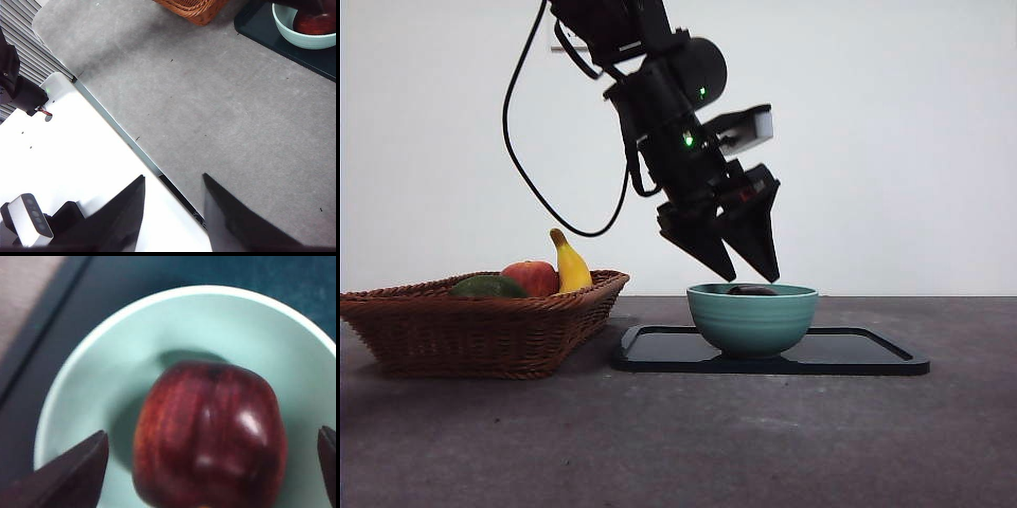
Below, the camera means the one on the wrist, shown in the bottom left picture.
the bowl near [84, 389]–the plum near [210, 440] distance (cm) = 6
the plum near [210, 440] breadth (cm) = 6
